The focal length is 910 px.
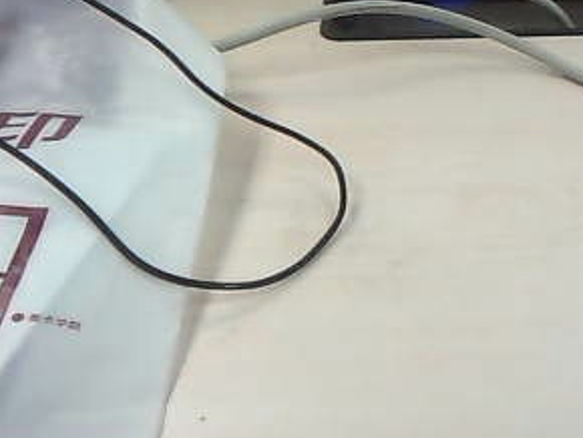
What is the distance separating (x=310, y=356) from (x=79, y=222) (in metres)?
0.100

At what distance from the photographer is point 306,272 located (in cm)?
35.2

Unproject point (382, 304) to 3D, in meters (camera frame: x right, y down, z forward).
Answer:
(0.033, 0.031, 0.333)

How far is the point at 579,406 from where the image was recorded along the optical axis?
283mm

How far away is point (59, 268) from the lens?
1.080 ft

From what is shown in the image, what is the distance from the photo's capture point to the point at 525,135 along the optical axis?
41.9 cm

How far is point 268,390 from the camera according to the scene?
0.305m

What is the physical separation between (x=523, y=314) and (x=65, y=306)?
0.510ft

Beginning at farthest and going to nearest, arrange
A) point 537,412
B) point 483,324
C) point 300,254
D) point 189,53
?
point 189,53 → point 300,254 → point 483,324 → point 537,412

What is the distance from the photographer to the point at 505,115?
434mm

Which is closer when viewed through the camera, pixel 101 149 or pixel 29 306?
pixel 29 306

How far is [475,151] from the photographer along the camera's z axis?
0.411 m

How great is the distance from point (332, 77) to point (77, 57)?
0.127 m

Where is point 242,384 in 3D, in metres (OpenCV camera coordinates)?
(-0.016, 0.054, 0.308)

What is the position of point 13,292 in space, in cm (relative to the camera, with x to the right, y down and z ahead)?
(-9.0, 2.4, 31.9)

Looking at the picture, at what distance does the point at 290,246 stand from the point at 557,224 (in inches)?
4.27

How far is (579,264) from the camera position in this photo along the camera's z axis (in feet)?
1.112

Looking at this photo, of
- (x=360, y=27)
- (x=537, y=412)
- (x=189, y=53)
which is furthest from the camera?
(x=360, y=27)

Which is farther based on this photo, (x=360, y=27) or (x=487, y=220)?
(x=360, y=27)

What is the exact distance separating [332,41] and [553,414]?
0.294 metres

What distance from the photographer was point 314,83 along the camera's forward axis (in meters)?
0.478

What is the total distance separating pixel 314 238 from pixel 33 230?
103 millimetres

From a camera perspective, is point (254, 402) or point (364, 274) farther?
point (364, 274)
